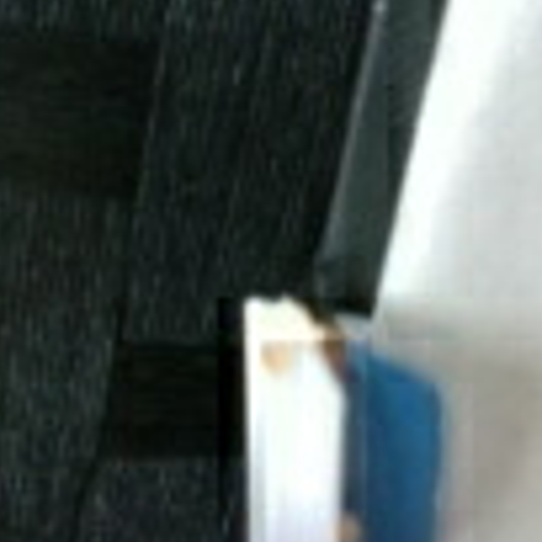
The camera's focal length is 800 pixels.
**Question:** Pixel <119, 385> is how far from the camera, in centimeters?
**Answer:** 17.1 centimeters.

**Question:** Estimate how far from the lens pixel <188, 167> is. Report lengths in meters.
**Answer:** 0.155 meters.

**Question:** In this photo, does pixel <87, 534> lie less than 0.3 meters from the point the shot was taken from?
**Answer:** Yes.

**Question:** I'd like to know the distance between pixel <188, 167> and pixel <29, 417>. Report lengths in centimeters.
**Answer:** 6.2 centimeters.

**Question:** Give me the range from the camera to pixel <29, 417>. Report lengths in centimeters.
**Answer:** 16.9 centimeters.

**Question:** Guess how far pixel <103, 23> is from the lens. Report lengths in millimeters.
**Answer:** 141 millimeters.

